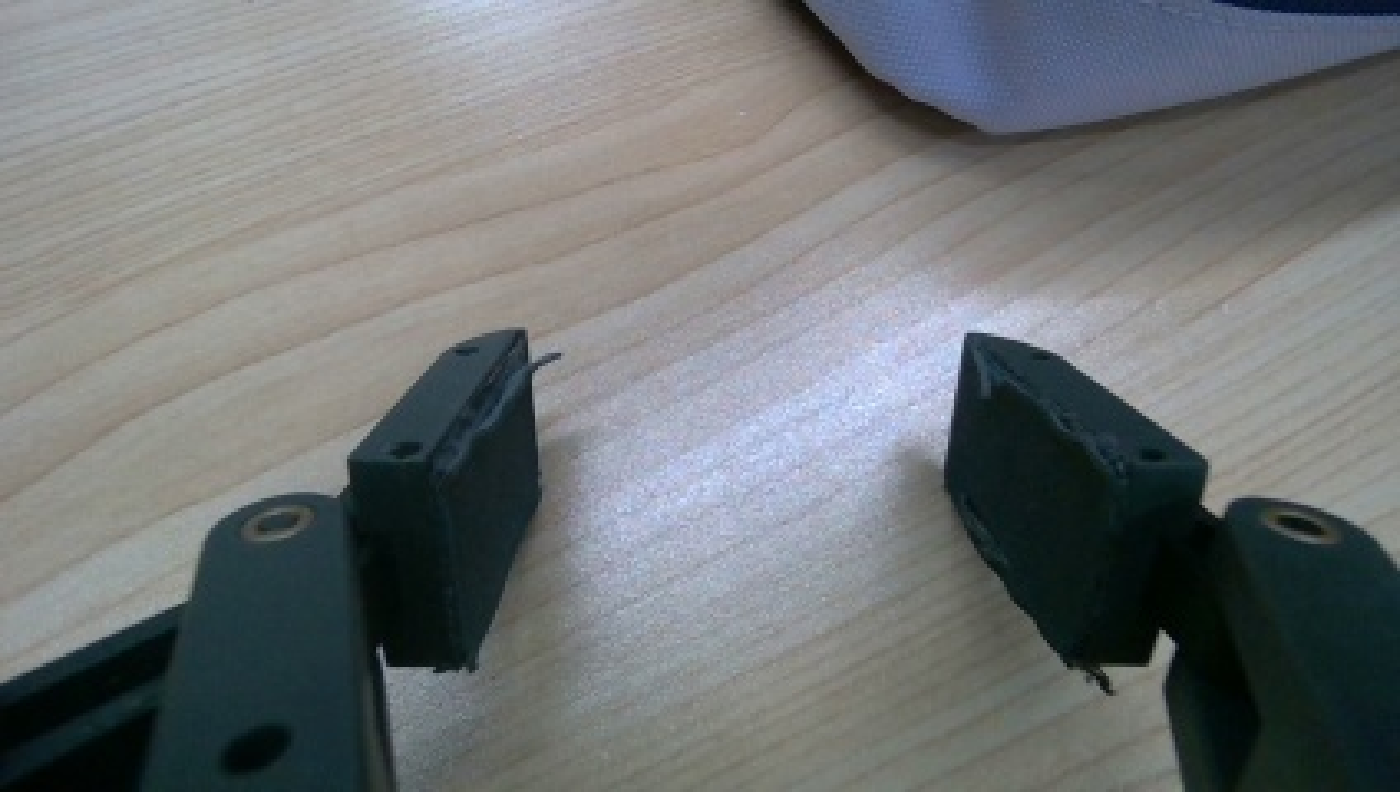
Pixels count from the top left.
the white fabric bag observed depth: 120 millimetres
